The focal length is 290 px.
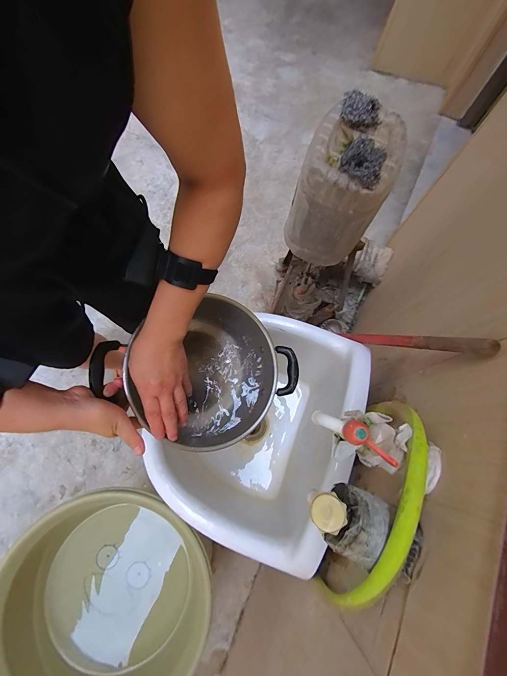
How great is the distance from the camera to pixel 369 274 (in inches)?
43.55

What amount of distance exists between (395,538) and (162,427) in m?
0.31

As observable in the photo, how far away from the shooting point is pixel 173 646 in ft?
1.84

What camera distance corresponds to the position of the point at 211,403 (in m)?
0.54

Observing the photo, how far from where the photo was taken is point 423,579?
1.032 feet

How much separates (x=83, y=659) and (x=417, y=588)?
2.282 feet

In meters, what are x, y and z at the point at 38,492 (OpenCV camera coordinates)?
(-0.734, 0.527, 1.004)

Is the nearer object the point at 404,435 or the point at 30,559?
the point at 404,435

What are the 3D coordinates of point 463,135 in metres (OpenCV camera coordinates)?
(1.084, -1.043, 1.521)

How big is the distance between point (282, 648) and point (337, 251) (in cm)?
80.4

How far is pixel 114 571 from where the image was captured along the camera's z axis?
0.63 m

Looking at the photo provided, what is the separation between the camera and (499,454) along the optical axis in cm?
29.7

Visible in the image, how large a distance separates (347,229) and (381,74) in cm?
165.8

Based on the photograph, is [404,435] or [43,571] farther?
[43,571]

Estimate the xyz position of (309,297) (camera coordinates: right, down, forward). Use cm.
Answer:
(21.5, -15.7, 113.1)

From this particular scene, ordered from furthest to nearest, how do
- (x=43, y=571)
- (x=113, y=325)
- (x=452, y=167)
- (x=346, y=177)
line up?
(x=113, y=325)
(x=452, y=167)
(x=43, y=571)
(x=346, y=177)

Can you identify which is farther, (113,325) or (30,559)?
(113,325)

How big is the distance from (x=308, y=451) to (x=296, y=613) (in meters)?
0.29

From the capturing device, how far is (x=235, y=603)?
2.877 ft

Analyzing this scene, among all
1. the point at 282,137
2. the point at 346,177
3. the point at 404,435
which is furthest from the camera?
the point at 282,137

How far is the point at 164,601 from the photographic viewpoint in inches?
27.86

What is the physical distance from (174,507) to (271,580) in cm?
40.8

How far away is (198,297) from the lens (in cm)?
38.4
